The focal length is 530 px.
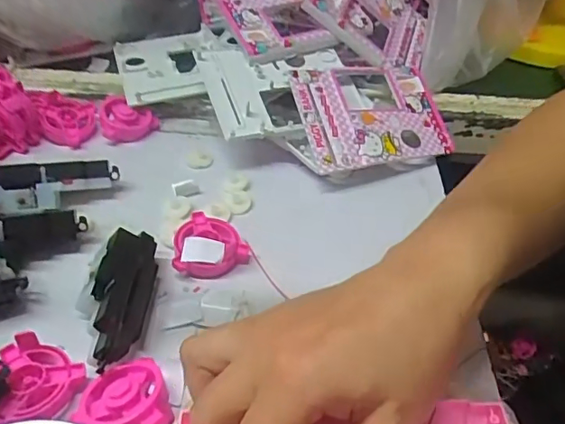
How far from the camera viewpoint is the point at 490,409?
26.7cm

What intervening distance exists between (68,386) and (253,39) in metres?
0.359

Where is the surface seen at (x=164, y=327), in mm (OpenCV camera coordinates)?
(-79, 77, 357)

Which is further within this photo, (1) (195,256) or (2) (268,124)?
(2) (268,124)

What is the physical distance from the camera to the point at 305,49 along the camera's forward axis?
53.8 centimetres

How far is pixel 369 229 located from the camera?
454mm

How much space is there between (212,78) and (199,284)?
0.698ft

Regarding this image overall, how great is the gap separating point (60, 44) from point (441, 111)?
16.45 inches

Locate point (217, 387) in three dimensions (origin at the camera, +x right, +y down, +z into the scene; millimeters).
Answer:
(-29, 77, 233)

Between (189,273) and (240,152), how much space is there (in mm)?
158

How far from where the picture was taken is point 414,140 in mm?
486

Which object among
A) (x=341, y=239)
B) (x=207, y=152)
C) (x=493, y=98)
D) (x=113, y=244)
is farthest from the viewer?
(x=493, y=98)

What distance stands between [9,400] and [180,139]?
28.4 centimetres

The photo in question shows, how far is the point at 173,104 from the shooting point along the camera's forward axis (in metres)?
0.541

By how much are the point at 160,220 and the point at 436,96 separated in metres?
0.320

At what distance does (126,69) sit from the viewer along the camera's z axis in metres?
0.567

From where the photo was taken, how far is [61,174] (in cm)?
42.4

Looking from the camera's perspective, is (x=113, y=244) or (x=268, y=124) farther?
(x=268, y=124)

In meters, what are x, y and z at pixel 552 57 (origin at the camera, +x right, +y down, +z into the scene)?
(0.327, -0.187, 0.641)

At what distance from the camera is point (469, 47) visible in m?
0.573

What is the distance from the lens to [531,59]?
63.5 centimetres

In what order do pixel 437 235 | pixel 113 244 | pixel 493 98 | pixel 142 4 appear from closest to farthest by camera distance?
pixel 437 235, pixel 113 244, pixel 493 98, pixel 142 4

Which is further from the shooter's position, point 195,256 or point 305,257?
point 305,257
